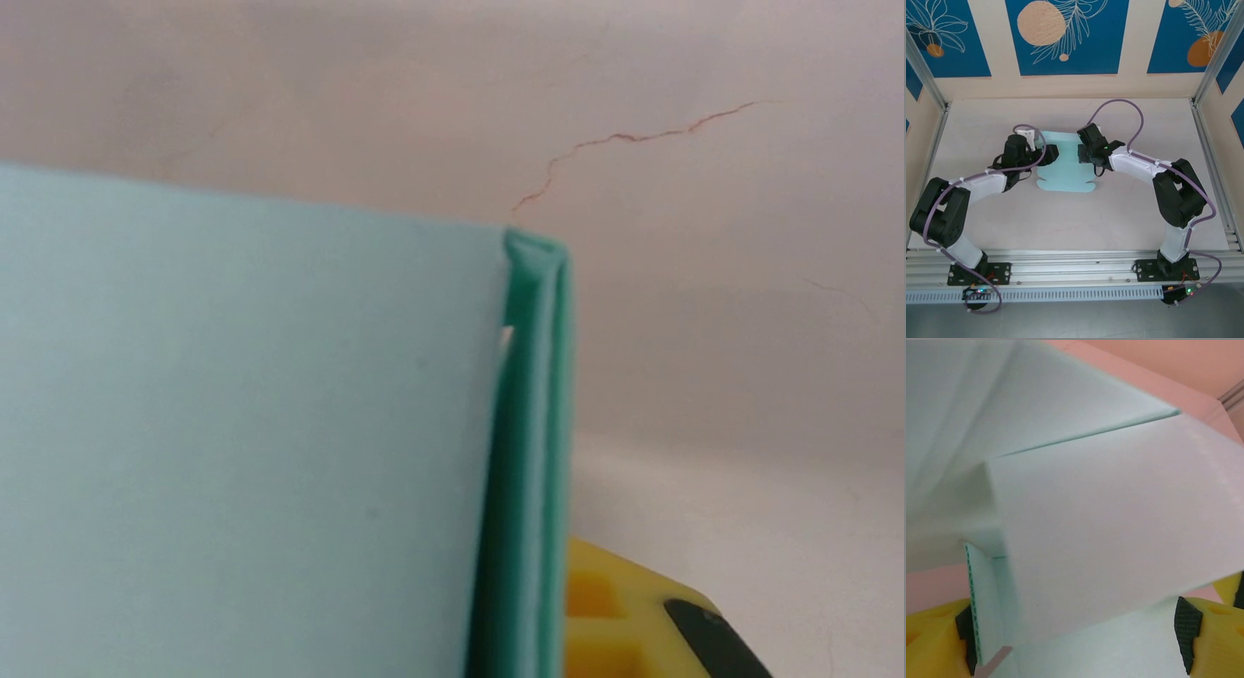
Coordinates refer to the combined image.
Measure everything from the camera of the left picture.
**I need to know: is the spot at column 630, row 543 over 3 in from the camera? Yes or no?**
yes

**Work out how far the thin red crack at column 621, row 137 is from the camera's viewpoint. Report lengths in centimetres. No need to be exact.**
20 cm

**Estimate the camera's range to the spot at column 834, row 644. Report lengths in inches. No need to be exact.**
6 in

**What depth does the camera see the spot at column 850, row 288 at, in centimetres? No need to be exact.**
18 cm

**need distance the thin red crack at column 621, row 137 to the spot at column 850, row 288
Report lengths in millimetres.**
89 mm

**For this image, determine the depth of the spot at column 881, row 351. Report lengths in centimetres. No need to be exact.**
17 cm

